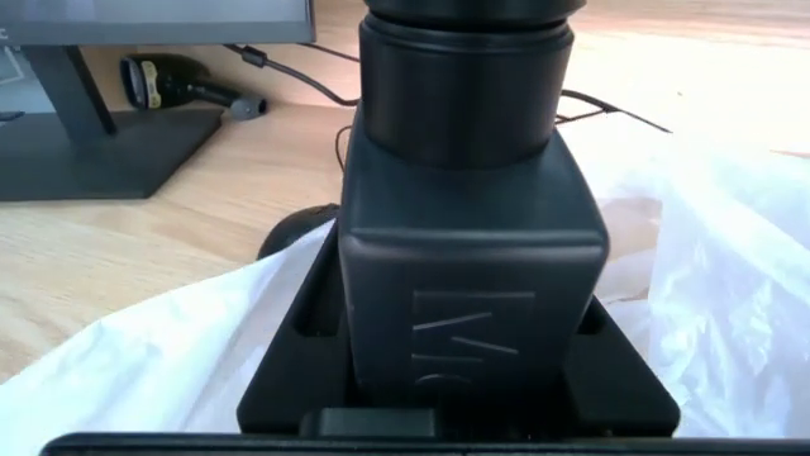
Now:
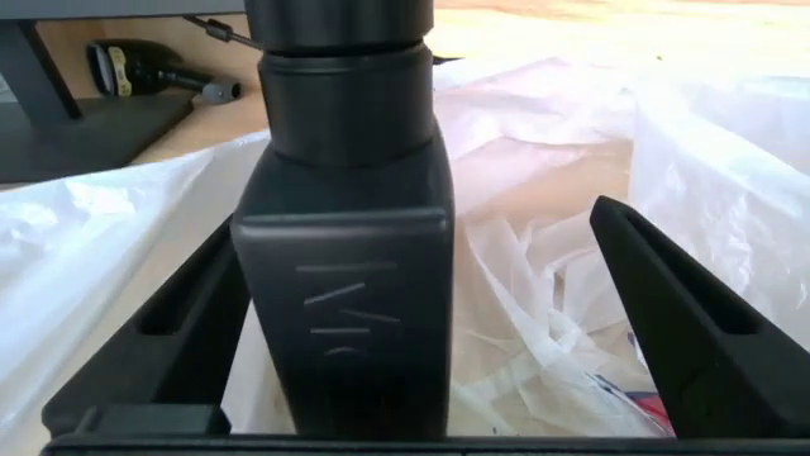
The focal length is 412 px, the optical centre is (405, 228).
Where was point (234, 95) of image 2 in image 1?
[261, 111]
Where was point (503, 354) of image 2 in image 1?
hidden
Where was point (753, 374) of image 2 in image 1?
on the gripper
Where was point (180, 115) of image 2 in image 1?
[210, 132]
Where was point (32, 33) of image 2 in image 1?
[76, 54]
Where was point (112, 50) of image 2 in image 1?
[144, 64]
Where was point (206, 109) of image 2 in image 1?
[233, 125]
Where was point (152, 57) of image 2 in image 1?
[182, 72]
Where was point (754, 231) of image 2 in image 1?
[776, 316]
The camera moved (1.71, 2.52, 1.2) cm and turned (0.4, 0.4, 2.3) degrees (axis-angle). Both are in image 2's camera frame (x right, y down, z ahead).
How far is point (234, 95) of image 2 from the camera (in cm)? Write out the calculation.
In image 1: (261, 111)
Lens distortion: small
Corrected for the turn = (261, 111) rotated by (-0.4, -0.4, -2.3) degrees = (254, 120)
Shift in y = 120 - 95 = 25 px
Pixels from centre = 120 - 228 = -108 px
Depth = (focal length * move down - pixels from centre * move ahead) / shift = (412 * 2.52 - (-108) * 1.2) / 25 = (1038.24 - (-129.6)) / 25 = 1167.84 / 25 = 46.7 cm
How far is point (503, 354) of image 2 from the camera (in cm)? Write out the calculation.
In image 1: hidden, so can't triangulate
Depth by eye ≈ 16.1 cm
